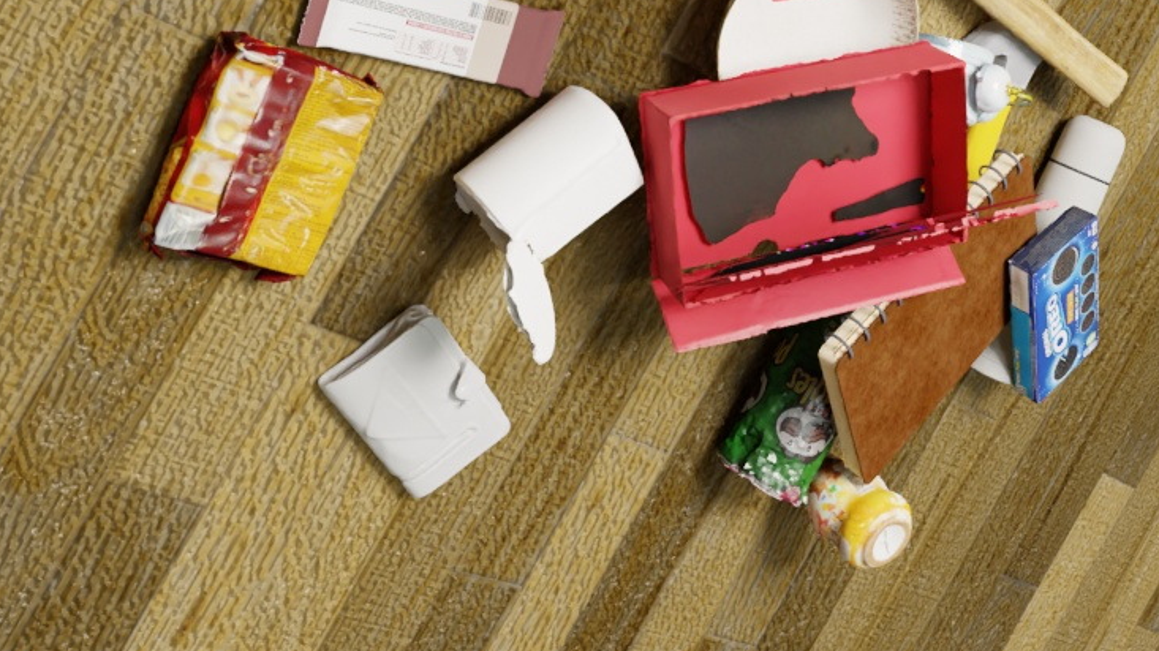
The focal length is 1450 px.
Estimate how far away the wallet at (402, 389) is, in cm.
91.0
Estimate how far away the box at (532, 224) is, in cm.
85.7
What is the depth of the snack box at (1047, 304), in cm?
113.6
